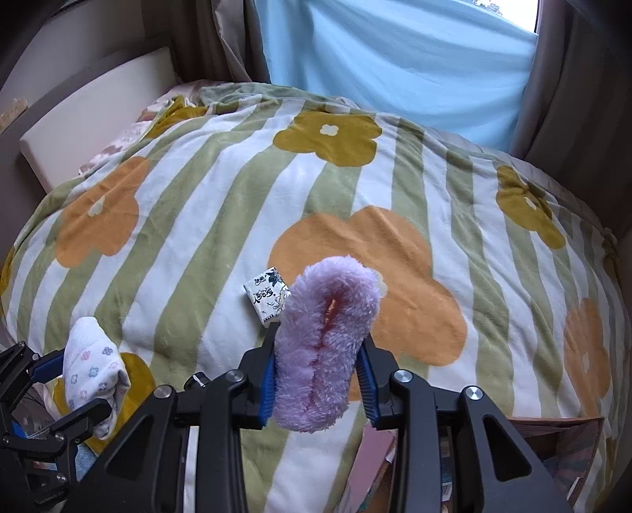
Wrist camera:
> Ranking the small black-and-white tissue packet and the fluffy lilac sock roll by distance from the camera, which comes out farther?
small black-and-white tissue packet
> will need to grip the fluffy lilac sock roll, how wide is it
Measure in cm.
3.3
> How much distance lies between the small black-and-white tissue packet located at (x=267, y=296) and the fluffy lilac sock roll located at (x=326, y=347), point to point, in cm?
20.1
